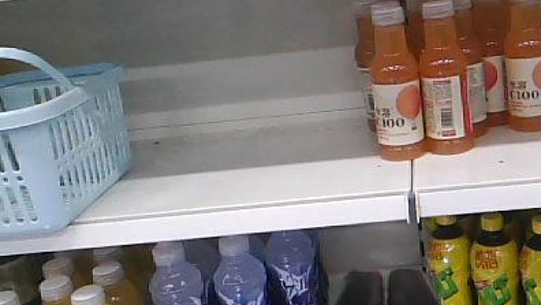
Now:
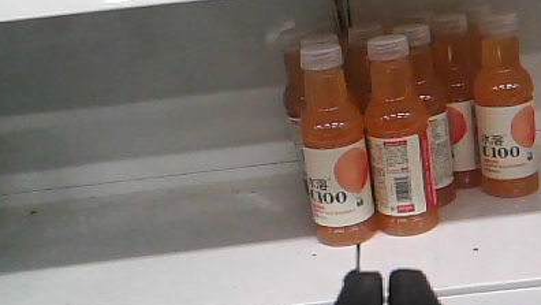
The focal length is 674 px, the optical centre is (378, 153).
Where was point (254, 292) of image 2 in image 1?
[336, 186]
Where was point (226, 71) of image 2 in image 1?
[308, 34]
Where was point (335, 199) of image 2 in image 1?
[395, 123]
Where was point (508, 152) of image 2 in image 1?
[530, 95]
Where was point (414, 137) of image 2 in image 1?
[456, 77]
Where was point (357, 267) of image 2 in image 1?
[411, 172]
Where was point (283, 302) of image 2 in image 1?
[358, 192]
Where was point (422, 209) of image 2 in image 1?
[461, 134]
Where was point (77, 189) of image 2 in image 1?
[189, 126]
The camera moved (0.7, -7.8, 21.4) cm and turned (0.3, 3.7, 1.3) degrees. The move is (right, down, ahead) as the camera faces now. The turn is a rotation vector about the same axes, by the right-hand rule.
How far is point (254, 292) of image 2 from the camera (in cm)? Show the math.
Match in image 1: (336, 186)
Lens distortion: small
Corrected for the turn = (336, 186) rotated by (-0.3, -3.7, -1.3) degrees = (293, 191)
Shift in y = 191 - 292 = -101 px
Pixels from centre = 191 - 153 = 38 px
Depth = (focal length * move down - pixels from centre * move ahead) / shift = (674 * (-7.8) - 38 * 21.4) / (-101) = (-5257.2 - 813.2) / (-101) = -6070.4 / (-101) = 60.1 cm
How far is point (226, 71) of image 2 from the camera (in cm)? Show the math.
Match in image 1: (308, 34)
Lens distortion: small
Corrected for the turn = (308, 34) rotated by (-0.3, -3.7, -1.3) degrees = (261, 39)
Shift in x = 261 - 226 = 35 px
Pixels from centre = 261 - 378 = -117 px
Depth = (focal length * move right - pixels from centre * move ahead) / shift = (674 * 0.7 - (-117) * 21.4) / 35 = (471.8 - (-2503.8)) / 35 = 2975.6 / 35 = 85.0 cm
